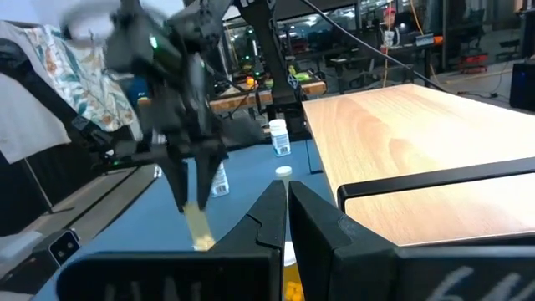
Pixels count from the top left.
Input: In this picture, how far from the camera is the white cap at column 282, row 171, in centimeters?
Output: It's 44.0 cm away.
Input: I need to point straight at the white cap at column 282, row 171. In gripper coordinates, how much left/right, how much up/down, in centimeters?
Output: Shift 1.7 cm to the right and 13.6 cm down.
